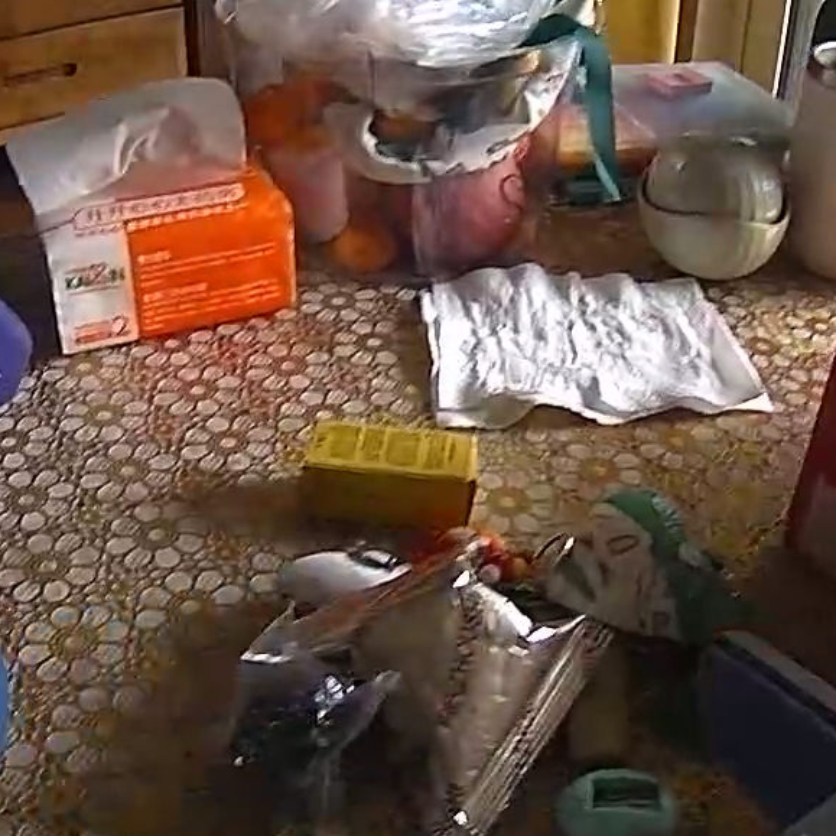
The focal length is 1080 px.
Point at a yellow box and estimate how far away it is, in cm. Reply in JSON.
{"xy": [361, 474], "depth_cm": 44.8}
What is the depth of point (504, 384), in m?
0.536
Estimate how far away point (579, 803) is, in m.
0.326
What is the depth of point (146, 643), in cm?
40.9
